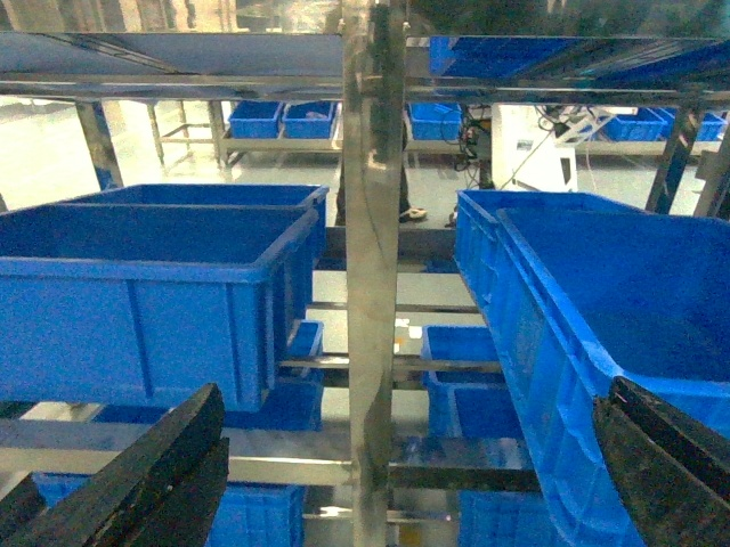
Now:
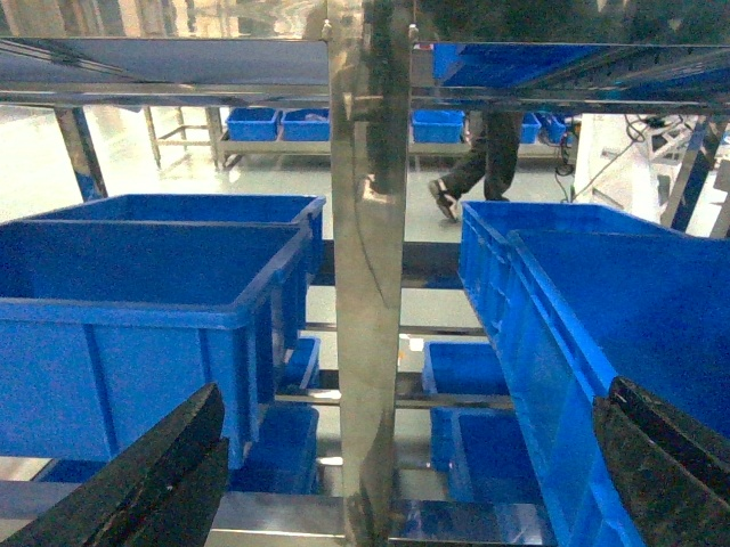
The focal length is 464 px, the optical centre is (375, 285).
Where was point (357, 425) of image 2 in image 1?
[362, 356]
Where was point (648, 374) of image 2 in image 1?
[623, 338]
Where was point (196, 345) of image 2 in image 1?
[223, 297]
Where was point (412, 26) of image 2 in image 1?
[405, 24]
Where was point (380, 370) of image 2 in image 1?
[381, 306]
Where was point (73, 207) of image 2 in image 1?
[94, 194]
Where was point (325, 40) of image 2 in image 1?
[340, 34]
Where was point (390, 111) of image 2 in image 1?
[389, 88]
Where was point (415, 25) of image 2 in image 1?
[408, 23]
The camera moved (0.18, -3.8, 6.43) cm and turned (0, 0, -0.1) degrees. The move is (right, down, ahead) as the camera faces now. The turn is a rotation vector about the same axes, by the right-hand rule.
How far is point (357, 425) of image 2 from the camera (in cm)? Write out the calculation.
Match in image 1: (362, 356)
Lens distortion: small
With the camera's turn undone = (362, 356) rotated by (0, 0, 0.1) degrees = (362, 356)
Shift in y = 356 - 425 = -69 px
Pixels from centre = 356 - 285 = 71 px
Depth = (focal length * move down - pixels from centre * move ahead) / shift = (464 * (-3.8) - 71 * 6.43) / (-69) = (-1763.2 - 456.53) / (-69) = -2219.73 / (-69) = 32.2 cm
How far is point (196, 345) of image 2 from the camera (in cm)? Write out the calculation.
Match in image 1: (223, 297)
Lens distortion: small
With the camera's turn undone = (223, 297) rotated by (0, 0, 0.1) degrees = (223, 297)
Shift in y = 297 - 345 = -48 px
Pixels from centre = 297 - 285 = 12 px
Depth = (focal length * move down - pixels from centre * move ahead) / shift = (464 * (-3.8) - 12 * 6.43) / (-48) = (-1763.2 - 77.16) / (-48) = -1840.36 / (-48) = 38.3 cm
